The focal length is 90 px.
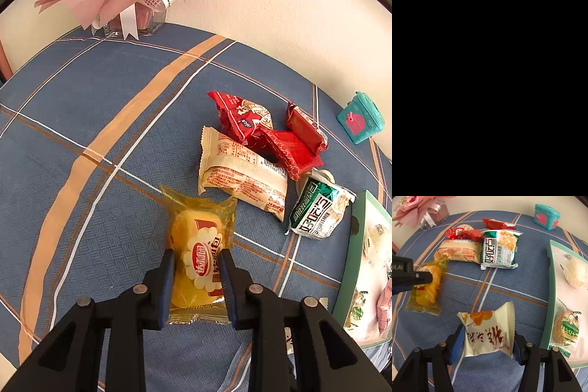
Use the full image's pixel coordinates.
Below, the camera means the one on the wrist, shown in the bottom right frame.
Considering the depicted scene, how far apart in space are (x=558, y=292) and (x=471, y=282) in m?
0.15

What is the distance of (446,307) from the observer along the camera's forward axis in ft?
0.46

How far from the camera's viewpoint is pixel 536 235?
193 millimetres

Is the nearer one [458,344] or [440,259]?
[458,344]

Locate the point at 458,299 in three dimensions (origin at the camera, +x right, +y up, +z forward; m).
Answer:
(-0.050, -0.009, 0.144)

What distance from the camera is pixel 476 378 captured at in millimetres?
92

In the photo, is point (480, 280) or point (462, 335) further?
point (480, 280)

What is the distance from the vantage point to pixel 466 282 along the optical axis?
0.15 metres

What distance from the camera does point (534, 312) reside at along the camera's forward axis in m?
0.12

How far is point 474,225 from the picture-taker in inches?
9.15

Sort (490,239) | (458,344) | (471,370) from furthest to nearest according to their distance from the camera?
(490,239)
(471,370)
(458,344)

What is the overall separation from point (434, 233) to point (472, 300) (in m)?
0.34

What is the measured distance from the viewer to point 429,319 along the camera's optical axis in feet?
0.44

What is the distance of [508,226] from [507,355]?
24.5cm

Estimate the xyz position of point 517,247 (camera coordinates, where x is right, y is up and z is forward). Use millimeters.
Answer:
(60, 102, 178)

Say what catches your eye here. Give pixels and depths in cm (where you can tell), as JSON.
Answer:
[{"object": "teal plastic box", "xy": [546, 216]}, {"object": "green-and-white pillow pack", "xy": [499, 248], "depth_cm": 13.2}, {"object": "green-and-white biscuit pack", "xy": [564, 328]}, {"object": "flat rectangular tray", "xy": [551, 280], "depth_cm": 12.6}, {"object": "cream foil packet", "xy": [489, 328], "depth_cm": 9.5}]

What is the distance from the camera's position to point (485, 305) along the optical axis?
136 mm

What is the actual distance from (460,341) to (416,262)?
10.60 inches
